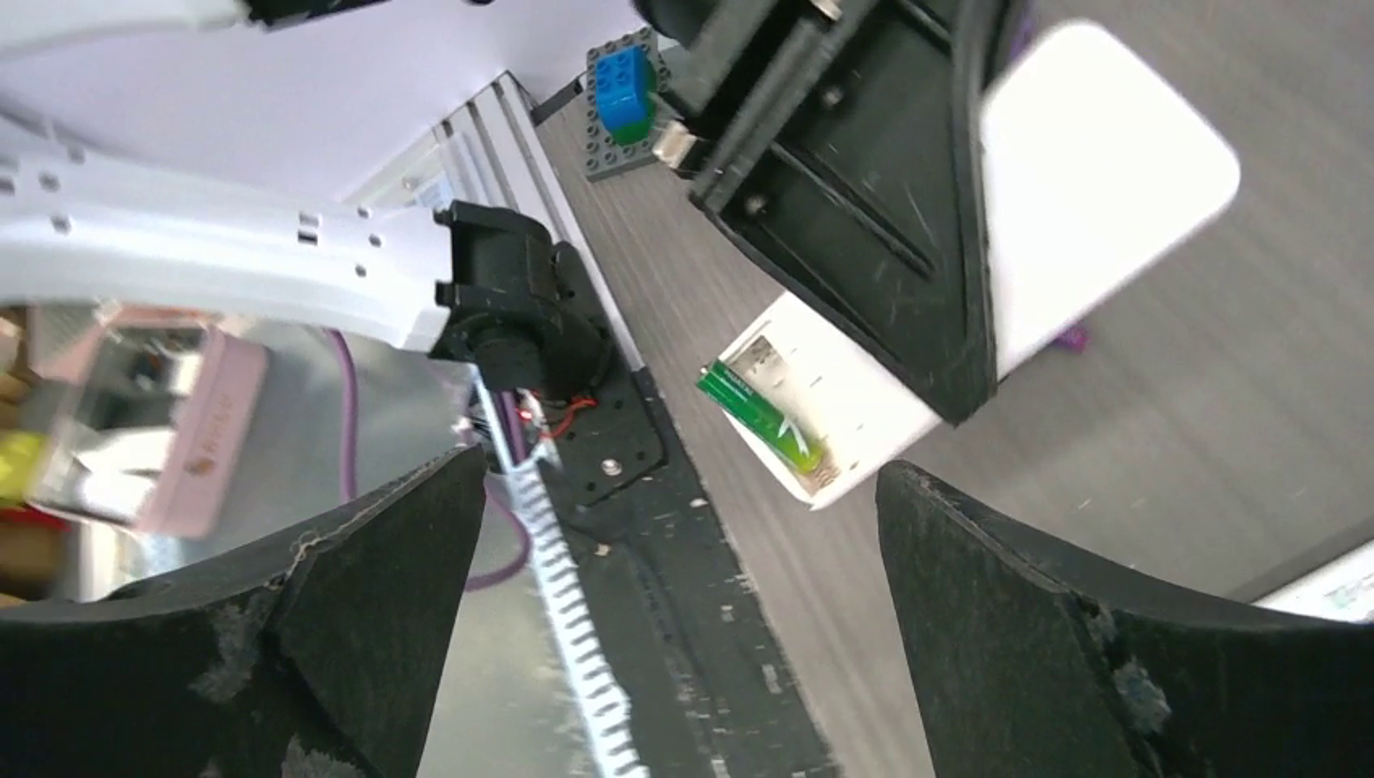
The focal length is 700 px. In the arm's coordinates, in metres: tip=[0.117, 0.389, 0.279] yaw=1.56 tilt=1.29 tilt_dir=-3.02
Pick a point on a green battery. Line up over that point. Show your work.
Green battery: at (799, 449)
Spot straight below the gripper: (884, 592)
Offset right in the picture ≈ 0.012 m (measured in the arm's xy plane; from this camera angle, the point appears left of the landing spot)
Offset up in the picture ≈ 0.019 m
Picture right, in the arm's axes = (cos(yaw), sin(yaw)) = (cos(1.56), sin(1.56)) = (0.011, 1.000)
Picture up, in the arm's axes = (-sin(yaw), cos(yaw)) = (-1.000, 0.011)
Move = offset right × picture right + offset up × picture up = 0.012 × (0.011, 1.000) + 0.019 × (-1.000, 0.011) = (-0.019, 0.012) m
Target = tip + move = (0.117, 0.389) + (-0.019, 0.012) = (0.098, 0.401) m
Length of the move = √((-0.019)² + 0.012²) = 0.022 m
Already lined up (within 0.02 m)? 0.022 ≥ 0.02, so no
